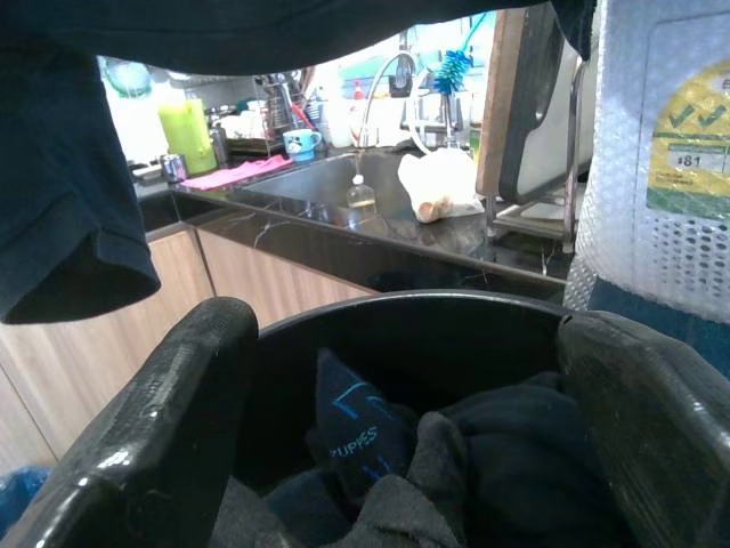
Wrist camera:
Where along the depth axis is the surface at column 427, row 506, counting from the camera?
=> The surface at column 427, row 506 sits about 185 millimetres away.
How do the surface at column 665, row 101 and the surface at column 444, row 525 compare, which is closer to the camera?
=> That's the surface at column 444, row 525.
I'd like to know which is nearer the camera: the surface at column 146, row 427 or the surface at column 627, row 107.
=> The surface at column 146, row 427 is nearer the lens.
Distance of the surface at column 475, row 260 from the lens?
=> Depth: 620 millimetres.
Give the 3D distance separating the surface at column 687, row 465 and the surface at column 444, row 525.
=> 137 millimetres or so.
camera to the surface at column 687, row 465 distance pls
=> Looks like 63 millimetres.
